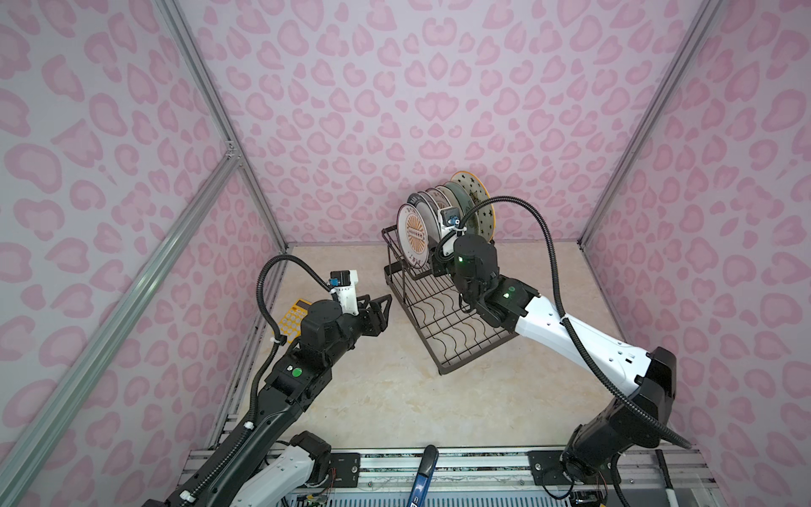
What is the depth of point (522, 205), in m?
0.529
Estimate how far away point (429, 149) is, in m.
0.981
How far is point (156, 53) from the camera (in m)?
0.691
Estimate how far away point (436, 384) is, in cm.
88.8
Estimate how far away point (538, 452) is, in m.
0.765
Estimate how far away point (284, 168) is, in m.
1.018
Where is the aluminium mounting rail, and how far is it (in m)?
(462, 476), 0.743 m
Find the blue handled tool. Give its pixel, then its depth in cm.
(430, 455), 71.8 cm
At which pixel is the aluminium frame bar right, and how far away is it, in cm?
(700, 25), 71.9 cm
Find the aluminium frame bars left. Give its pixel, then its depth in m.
(100, 346), 0.532 m
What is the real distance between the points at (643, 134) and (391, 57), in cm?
73.6
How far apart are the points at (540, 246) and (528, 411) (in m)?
0.632
